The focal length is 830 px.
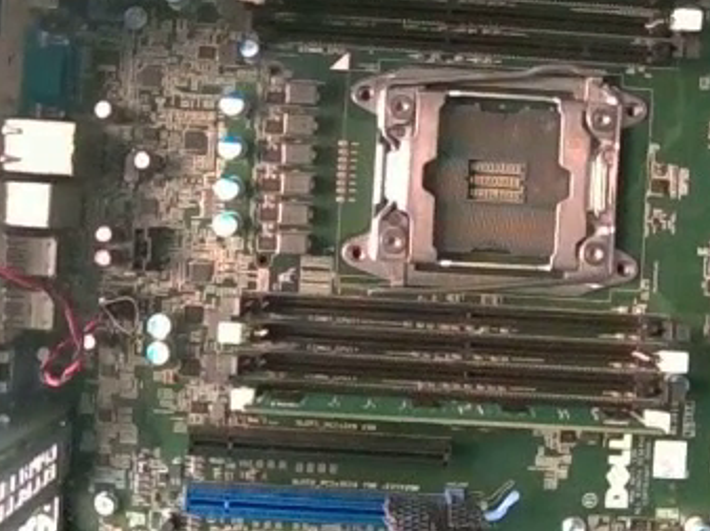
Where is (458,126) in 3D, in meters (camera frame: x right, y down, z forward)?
(0.037, -0.049, 0.287)

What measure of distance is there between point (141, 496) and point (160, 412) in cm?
3.1

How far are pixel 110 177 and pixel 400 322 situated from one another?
11.5cm

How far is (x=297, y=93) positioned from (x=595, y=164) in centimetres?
10.7

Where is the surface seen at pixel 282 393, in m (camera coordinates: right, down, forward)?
(-0.024, 0.043, 0.285)

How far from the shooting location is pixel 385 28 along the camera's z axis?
0.940 feet

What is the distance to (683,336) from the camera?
0.273 metres

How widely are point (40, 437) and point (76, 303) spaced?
1.86 inches

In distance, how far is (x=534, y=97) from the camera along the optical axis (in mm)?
282

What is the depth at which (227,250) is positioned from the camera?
29.6 cm

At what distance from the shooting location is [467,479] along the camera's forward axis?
298mm

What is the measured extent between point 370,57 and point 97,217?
0.112m

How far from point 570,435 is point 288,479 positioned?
0.101 m

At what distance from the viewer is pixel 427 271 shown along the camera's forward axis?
0.953 ft

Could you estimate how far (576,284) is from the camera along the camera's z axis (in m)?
0.288

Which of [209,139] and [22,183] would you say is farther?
[209,139]

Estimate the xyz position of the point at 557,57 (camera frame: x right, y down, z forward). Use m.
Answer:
(0.071, -0.073, 0.284)

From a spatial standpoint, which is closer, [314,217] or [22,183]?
[22,183]

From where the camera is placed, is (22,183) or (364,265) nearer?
(22,183)

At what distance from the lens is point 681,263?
289 millimetres

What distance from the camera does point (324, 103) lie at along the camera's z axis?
291 mm
